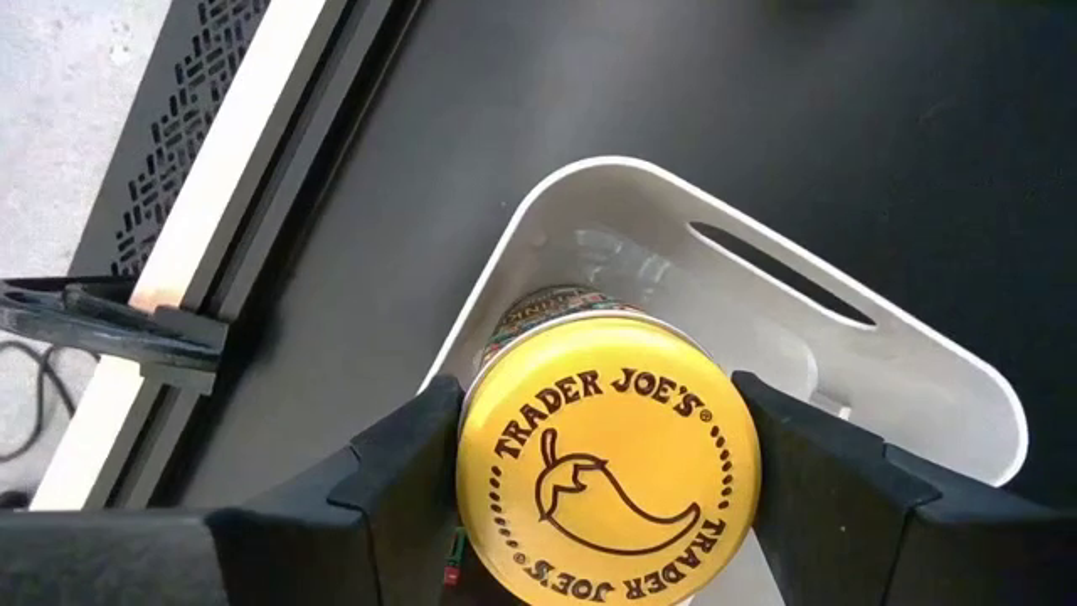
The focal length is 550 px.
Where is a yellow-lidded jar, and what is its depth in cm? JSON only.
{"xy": [608, 468], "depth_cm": 8.2}
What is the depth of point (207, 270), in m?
0.210
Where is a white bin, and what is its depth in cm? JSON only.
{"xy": [943, 379], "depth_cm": 15.2}
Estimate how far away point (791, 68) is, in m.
0.219
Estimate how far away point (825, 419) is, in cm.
8.3
